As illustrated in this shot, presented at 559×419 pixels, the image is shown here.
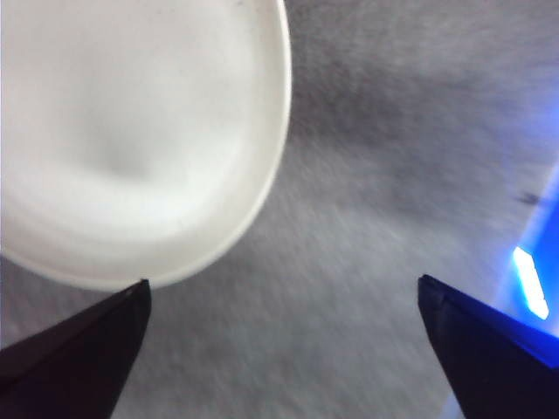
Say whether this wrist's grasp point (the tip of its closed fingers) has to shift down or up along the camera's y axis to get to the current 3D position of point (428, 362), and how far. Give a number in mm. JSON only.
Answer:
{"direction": "down", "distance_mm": 47}

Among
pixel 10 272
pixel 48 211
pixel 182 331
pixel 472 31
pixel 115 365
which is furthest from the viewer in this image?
pixel 10 272

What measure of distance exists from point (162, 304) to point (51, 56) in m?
0.138

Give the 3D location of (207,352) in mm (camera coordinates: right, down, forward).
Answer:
(-17, 30, 85)

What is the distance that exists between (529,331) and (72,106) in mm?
189

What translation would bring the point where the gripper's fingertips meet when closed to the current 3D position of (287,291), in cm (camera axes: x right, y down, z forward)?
(0.0, 1.2, 8.0)

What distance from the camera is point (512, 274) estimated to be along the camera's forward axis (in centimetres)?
16.7

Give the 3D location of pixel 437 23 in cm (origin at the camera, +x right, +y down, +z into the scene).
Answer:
(5.1, -6.3, 13.5)

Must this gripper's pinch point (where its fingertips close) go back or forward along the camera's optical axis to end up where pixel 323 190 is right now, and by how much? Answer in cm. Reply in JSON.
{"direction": "forward", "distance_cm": 5.1}

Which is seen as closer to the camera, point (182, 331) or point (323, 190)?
point (323, 190)

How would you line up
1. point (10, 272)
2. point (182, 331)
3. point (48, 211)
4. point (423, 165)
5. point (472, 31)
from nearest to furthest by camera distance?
point (472, 31) → point (423, 165) → point (48, 211) → point (182, 331) → point (10, 272)

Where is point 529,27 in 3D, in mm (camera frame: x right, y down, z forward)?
(79, -59, 128)

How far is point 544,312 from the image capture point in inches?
6.69

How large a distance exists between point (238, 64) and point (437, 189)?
92 millimetres

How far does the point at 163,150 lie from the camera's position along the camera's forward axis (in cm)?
17.6

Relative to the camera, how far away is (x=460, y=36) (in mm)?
135

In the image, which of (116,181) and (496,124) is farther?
(116,181)

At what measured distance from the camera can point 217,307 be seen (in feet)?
0.726

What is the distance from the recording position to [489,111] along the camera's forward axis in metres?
0.143

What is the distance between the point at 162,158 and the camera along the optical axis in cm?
17.7

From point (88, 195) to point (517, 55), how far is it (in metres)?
0.193

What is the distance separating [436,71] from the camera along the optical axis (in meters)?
0.142

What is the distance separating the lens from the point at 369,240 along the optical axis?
7.00 inches

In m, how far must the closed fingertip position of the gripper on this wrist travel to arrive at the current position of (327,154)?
0.070

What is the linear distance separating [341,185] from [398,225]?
0.030 meters

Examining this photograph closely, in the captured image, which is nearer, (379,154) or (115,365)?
(115,365)

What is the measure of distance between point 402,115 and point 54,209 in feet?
0.586
